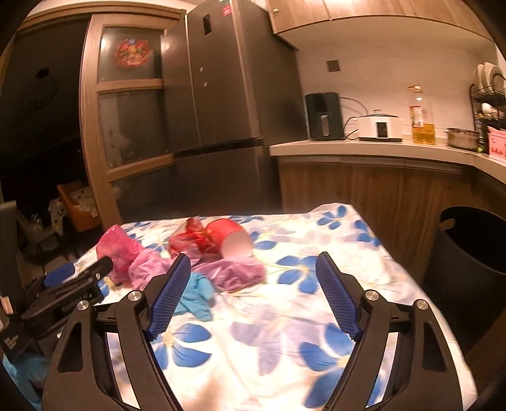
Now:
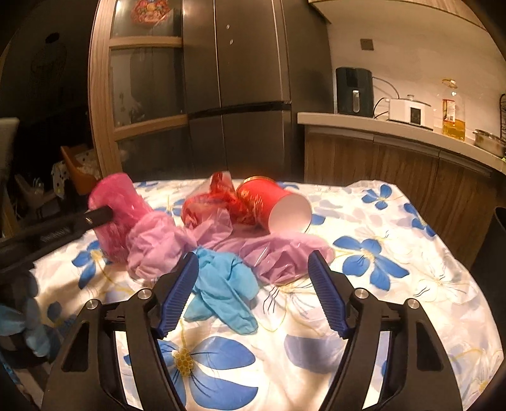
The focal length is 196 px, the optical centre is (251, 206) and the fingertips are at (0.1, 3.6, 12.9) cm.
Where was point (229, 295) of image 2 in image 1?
[196, 297]
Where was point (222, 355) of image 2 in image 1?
[192, 334]
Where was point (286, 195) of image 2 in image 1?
[234, 231]
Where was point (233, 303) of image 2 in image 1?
[197, 302]
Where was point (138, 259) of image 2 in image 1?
[140, 283]
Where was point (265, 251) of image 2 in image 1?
[218, 270]
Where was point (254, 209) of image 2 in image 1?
[215, 242]
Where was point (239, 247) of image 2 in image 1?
[204, 268]
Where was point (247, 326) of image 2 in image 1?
[207, 315]
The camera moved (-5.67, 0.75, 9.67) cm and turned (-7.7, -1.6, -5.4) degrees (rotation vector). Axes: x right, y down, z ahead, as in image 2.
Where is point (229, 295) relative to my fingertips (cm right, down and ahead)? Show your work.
Match in image 1: (196, 297)
Lens distortion: too large to triangulate
Depth ≈ 14.6 cm
Right of the camera ≈ -1.8 cm
Down from the camera ≈ 7.2 cm
From the fingertips = (right, down, depth) - fingertips = (-1.8, 7.2, 14.6) - (0.1, 3.6, 12.9) = (-1.9, 3.6, 1.7) cm
Between the fingers? no
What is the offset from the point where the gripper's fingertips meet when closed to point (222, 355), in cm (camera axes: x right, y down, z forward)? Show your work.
Match in image 1: (192, 334)
Lens distortion: large, but it has little effect on this depth
Corrected for the turn = (192, 334) rotated by (7.7, 1.6, 5.4) degrees = (192, 293)
Shift in y = 293 - 355 = -62 px
Pixels from centre = 293 - 206 = 87 px
Depth = (focal length · move down - pixels from centre · move ahead) / shift = (196 · 0.75 - 87 · 9.67) / (-62) = (147 - 841.29) / (-62) = -694.29 / (-62) = 11.2 cm
Right of the camera ≈ -2.1 cm
Down from the camera ≈ 10.9 cm
From the fingertips = (right, down, depth) - fingertips = (-2.1, 10.9, 11.2) - (0.1, 3.6, 12.9) = (-2.2, 7.3, -1.7) cm
Between the fingers? no
